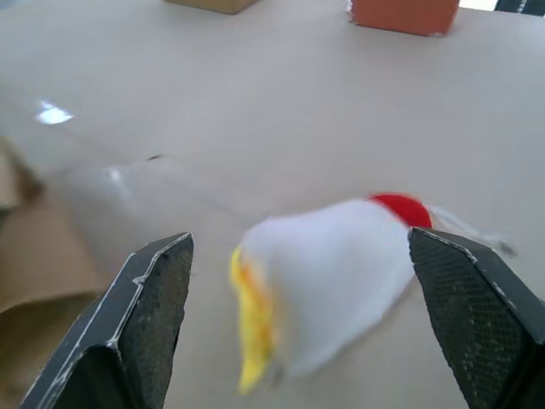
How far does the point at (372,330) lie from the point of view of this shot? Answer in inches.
Around 5.9 inches.
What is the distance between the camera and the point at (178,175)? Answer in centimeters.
Around 25.0 centimeters.
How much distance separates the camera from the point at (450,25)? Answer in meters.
Around 0.357 meters.
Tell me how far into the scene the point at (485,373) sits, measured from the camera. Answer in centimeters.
Around 6.6 centimeters.
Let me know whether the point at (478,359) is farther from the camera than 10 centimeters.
No.
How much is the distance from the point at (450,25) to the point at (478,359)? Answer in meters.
Around 0.395 meters.
